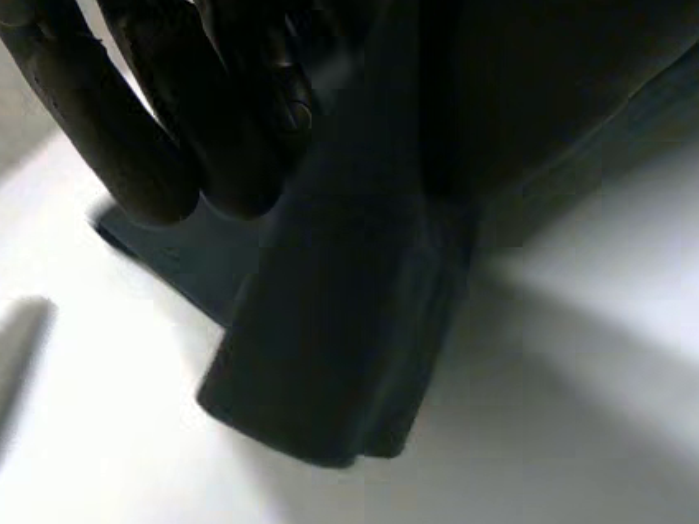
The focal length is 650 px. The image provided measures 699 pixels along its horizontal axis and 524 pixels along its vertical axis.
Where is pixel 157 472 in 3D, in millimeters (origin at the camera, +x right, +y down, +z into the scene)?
(-56, 61, 190)

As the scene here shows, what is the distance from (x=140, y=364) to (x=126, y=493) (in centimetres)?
5.1

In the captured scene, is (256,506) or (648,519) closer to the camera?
(648,519)

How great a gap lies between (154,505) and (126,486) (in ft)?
0.050

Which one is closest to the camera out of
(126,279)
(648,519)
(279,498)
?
(648,519)

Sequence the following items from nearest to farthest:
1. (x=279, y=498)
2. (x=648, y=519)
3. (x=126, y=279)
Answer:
(x=648, y=519) < (x=279, y=498) < (x=126, y=279)

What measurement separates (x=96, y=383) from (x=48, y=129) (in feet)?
1.290

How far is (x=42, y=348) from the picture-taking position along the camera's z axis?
0.266 meters

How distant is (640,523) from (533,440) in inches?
1.00

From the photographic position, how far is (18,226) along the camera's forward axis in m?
0.403

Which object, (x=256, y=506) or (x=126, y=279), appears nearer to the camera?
(x=256, y=506)

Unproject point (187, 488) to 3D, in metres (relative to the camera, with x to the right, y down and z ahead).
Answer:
(-0.045, 0.063, 0.180)

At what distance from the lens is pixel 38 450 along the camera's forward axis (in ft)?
0.724

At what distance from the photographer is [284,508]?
162 millimetres

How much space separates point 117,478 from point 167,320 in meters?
0.062

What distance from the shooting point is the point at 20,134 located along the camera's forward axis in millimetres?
539

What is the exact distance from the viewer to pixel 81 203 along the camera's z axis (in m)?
0.371

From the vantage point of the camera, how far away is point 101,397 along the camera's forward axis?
225mm

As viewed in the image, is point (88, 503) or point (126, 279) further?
point (126, 279)

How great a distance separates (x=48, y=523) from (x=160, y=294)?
0.091m

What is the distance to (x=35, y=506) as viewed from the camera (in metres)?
0.201

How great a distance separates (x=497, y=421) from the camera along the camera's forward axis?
153mm

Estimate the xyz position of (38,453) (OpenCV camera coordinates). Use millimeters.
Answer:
(-107, 66, 219)
